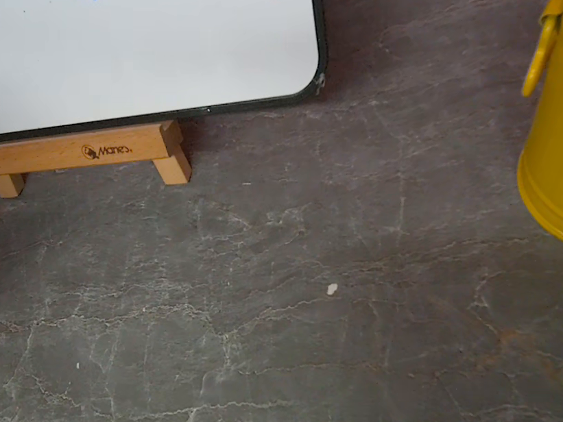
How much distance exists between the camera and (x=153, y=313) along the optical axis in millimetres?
294

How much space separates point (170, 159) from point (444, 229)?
0.613ft

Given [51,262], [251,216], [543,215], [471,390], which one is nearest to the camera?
[471,390]

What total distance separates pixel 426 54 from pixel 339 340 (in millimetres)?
205

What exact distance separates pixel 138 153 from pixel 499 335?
0.23 meters

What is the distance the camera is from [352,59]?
0.36 meters

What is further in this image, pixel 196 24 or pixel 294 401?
pixel 196 24

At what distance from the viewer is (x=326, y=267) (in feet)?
0.92

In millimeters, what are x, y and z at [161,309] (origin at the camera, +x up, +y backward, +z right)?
(-60, -294, -79)

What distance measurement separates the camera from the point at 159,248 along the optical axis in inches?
12.54

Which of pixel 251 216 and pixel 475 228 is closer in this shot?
pixel 475 228

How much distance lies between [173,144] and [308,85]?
0.308ft

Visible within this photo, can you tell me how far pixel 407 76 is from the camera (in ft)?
1.12

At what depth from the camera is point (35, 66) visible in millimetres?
306

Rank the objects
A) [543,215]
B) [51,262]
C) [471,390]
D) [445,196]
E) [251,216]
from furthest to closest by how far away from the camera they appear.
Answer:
[51,262] → [251,216] → [445,196] → [543,215] → [471,390]

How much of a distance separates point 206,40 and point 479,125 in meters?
0.18

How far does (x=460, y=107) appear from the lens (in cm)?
31.7

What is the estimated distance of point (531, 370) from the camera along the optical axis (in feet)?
0.75

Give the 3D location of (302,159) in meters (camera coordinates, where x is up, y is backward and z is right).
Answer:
(0.032, -0.327, 0.013)

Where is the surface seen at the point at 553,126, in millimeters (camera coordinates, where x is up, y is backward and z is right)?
(35, -224, 124)

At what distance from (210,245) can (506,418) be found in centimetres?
19.3

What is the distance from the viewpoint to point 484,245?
10.47 inches

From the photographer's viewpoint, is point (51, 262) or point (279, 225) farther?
point (51, 262)
